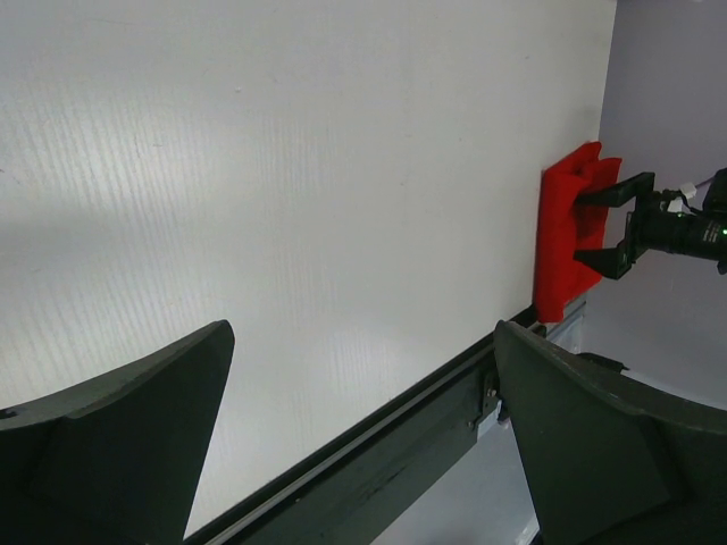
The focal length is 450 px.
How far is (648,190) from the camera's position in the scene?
0.647 m

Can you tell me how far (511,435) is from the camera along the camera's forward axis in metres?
0.746

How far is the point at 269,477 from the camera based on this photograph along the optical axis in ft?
1.203

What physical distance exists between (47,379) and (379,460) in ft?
1.091

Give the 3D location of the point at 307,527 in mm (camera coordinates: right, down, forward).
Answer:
(-56, 230, 412)

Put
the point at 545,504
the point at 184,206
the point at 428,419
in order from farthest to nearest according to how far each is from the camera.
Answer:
the point at 428,419, the point at 184,206, the point at 545,504

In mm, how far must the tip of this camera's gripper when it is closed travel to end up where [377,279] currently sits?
261

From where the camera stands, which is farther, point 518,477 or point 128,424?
point 518,477

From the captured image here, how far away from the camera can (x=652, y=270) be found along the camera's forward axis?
0.798 meters

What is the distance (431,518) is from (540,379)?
0.569 metres

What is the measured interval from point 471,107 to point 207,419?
424 millimetres

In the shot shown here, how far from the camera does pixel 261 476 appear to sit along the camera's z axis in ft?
1.181

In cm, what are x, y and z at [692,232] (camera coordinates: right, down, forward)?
(43.2, -6.3, 58.5)

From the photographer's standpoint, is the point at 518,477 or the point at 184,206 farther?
the point at 518,477

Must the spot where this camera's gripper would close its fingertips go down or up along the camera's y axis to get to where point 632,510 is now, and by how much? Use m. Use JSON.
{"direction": "down", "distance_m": 0.021}

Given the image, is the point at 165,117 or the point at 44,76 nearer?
the point at 44,76

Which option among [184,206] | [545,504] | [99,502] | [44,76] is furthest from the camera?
[184,206]

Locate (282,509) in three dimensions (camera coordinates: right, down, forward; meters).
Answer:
(-0.074, 0.199, 0.384)

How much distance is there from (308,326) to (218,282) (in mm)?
91

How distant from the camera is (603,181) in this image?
0.697 meters

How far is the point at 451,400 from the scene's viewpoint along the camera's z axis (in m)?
0.561

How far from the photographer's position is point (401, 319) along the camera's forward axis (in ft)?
1.478

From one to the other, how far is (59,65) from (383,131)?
0.754 ft

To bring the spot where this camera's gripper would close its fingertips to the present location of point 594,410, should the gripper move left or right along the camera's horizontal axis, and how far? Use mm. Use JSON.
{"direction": "right", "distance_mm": 45}

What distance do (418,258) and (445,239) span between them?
1.92 inches

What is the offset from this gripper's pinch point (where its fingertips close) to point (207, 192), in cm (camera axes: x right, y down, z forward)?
(-9.7, -7.1, 12.4)

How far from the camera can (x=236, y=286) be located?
30.4 centimetres
